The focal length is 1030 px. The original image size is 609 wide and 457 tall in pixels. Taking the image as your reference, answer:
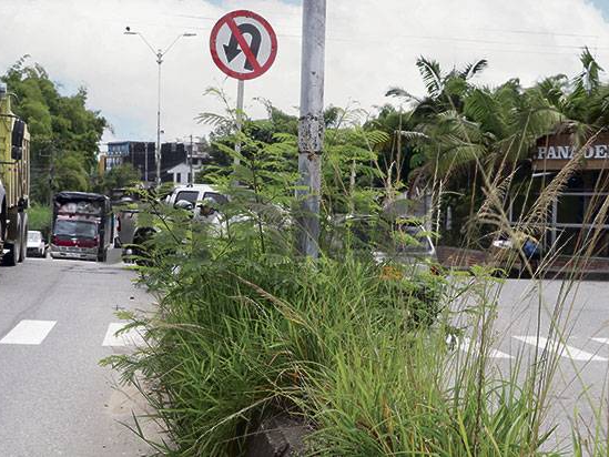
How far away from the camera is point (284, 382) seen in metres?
4.76

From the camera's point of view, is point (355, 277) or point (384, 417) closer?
point (384, 417)

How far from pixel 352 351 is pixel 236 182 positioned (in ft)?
7.10

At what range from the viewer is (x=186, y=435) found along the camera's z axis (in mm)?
4994

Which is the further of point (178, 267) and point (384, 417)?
point (178, 267)

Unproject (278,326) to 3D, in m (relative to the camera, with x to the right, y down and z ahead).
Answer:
(-0.13, 0.48, 5.09)

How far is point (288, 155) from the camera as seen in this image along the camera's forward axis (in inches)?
265

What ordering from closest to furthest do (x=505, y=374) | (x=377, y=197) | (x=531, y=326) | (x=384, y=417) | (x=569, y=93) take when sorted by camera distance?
(x=384, y=417) < (x=505, y=374) < (x=377, y=197) < (x=531, y=326) < (x=569, y=93)

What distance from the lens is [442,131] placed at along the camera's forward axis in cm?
2677

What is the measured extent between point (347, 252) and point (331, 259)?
0.35 feet

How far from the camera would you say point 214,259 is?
5746 millimetres

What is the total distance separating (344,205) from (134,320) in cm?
148

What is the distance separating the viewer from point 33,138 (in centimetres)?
7253

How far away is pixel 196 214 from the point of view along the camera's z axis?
6523mm

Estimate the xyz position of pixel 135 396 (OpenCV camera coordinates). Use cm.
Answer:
(-128, 127, 780)

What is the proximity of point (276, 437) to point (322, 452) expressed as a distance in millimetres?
709

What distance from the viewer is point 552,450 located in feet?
12.1

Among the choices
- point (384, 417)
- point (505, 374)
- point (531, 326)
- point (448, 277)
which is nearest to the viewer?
point (384, 417)

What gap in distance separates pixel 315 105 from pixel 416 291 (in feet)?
4.93

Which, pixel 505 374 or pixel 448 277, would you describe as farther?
pixel 448 277

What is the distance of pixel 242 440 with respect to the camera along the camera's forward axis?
4898mm

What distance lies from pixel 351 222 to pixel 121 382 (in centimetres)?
166

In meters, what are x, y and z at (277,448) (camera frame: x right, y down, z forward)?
(-0.11, 0.90, 4.21)
